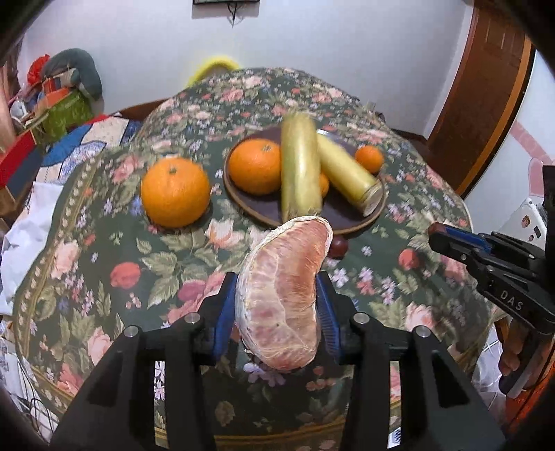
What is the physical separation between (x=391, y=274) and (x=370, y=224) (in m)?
0.061

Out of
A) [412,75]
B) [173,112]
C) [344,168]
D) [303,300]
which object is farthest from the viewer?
[412,75]

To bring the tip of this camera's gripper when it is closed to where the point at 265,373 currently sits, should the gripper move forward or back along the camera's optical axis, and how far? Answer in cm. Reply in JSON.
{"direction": "back", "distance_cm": 1.9}

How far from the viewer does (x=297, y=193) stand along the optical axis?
0.544 ft

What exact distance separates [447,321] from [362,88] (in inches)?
70.58

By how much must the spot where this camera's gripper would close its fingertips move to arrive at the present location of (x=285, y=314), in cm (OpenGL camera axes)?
(0.4, -0.9, 3.5)

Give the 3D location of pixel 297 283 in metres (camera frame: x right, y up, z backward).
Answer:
(0.010, -0.031, -0.106)

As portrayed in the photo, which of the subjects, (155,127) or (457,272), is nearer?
(457,272)

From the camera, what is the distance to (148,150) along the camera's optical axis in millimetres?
250

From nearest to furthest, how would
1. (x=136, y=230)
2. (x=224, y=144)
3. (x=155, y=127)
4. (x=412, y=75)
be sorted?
1. (x=136, y=230)
2. (x=224, y=144)
3. (x=155, y=127)
4. (x=412, y=75)

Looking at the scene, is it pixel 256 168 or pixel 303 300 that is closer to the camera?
pixel 303 300

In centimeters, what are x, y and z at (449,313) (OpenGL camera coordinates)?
(16.5, -8.7, -14.1)

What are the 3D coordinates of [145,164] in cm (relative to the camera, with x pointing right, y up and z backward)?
(-16.6, 7.4, -22.5)

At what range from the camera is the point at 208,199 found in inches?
7.44

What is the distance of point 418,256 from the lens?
0.189m

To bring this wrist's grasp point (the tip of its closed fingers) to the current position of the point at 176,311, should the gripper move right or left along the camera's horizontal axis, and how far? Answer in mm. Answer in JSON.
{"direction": "left", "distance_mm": 72}

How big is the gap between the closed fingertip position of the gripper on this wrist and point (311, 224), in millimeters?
41

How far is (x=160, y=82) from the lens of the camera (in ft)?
3.387

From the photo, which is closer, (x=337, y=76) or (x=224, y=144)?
(x=224, y=144)

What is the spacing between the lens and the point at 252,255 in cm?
11.4

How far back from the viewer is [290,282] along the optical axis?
105mm

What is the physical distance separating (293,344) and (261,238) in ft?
0.358

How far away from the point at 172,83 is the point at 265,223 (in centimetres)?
145.2

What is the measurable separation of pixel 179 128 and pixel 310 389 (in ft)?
1.550

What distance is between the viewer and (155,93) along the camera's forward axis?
42.42 inches

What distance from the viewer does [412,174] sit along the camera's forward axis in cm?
30.8

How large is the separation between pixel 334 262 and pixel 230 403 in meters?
0.139
